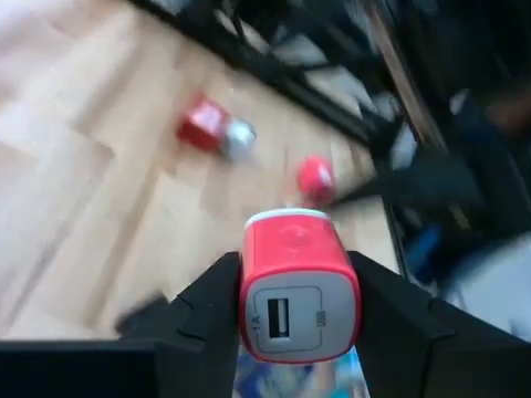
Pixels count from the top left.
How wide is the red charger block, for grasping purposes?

It's about 27 millimetres across.

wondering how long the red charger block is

Approximately 44 millimetres.

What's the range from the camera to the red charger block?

Estimated at 81 millimetres.

